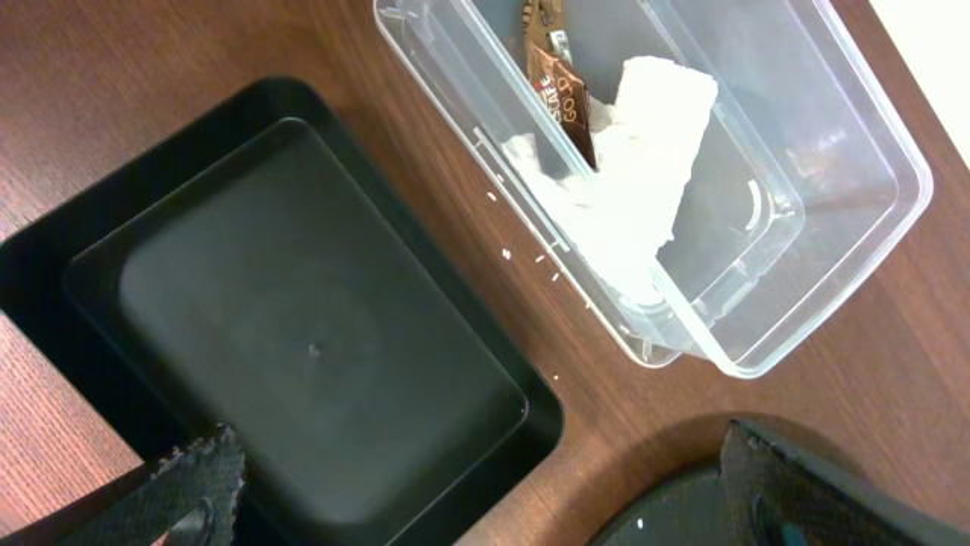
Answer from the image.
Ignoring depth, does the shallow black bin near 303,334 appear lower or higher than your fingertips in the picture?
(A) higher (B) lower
(A) higher
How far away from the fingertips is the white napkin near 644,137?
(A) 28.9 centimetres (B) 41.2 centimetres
(A) 28.9 centimetres
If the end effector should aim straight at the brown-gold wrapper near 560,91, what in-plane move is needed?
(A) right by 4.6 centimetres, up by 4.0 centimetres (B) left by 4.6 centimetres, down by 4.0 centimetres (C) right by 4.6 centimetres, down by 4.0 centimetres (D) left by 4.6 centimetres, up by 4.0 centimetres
(A) right by 4.6 centimetres, up by 4.0 centimetres
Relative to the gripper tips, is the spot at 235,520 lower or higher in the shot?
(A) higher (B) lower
(B) lower
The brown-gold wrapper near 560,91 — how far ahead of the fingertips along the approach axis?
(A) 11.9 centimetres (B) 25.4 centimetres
(B) 25.4 centimetres
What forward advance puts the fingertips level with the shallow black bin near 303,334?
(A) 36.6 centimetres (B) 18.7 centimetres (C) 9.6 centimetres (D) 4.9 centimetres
(B) 18.7 centimetres
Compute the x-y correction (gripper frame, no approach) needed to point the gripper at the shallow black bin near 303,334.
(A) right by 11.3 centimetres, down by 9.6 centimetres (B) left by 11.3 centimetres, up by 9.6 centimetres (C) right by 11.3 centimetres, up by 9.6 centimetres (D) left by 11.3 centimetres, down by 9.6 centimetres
(D) left by 11.3 centimetres, down by 9.6 centimetres
